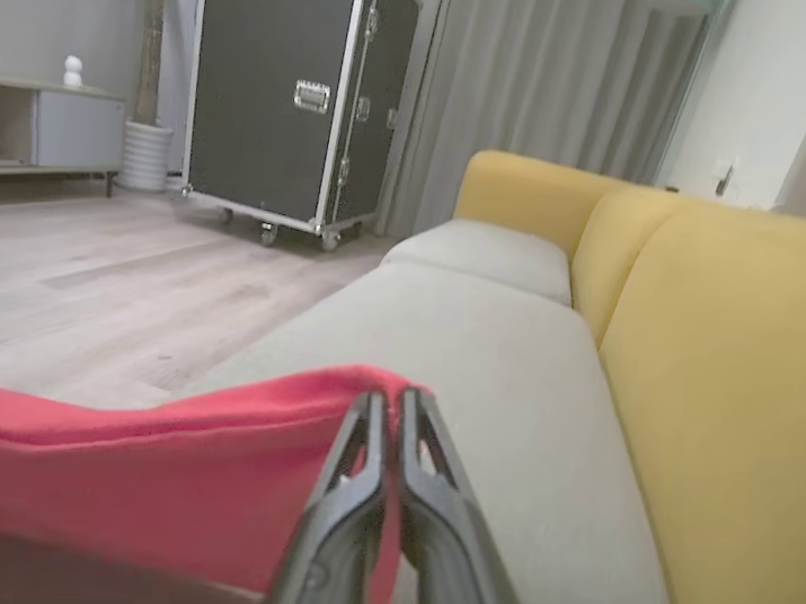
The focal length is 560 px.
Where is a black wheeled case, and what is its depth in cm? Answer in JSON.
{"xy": [309, 10], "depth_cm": 222.0}
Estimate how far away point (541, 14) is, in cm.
300.1
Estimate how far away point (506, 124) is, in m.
3.21
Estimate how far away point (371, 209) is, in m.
3.24
